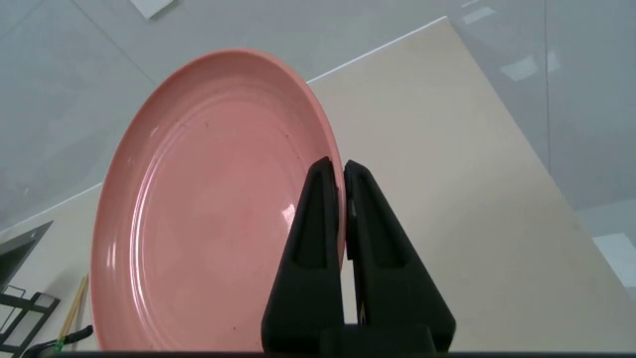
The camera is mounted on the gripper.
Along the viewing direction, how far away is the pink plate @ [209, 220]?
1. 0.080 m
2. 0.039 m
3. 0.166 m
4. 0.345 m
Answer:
3
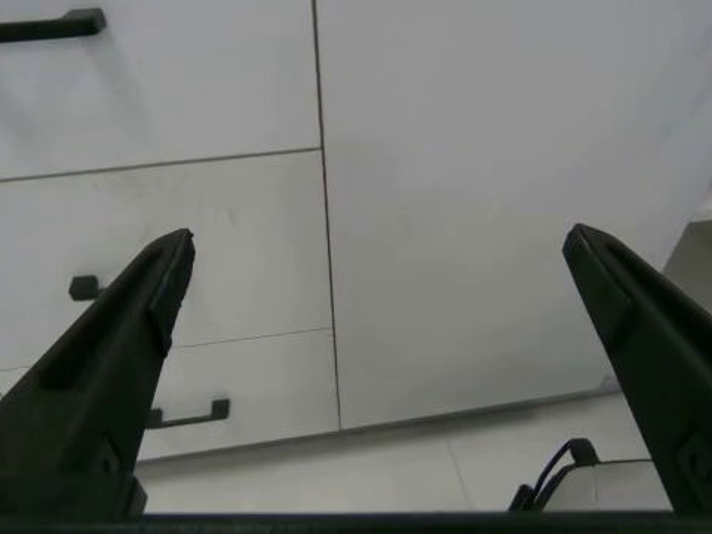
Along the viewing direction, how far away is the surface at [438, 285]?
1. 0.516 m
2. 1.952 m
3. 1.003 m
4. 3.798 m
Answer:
1
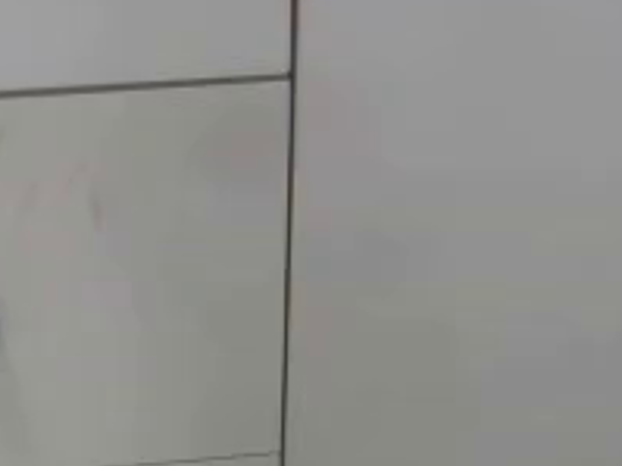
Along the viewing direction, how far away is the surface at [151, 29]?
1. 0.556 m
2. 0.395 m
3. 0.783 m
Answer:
2
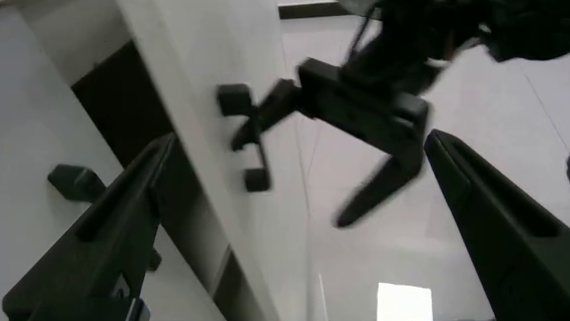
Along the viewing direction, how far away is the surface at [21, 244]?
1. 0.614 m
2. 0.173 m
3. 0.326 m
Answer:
2
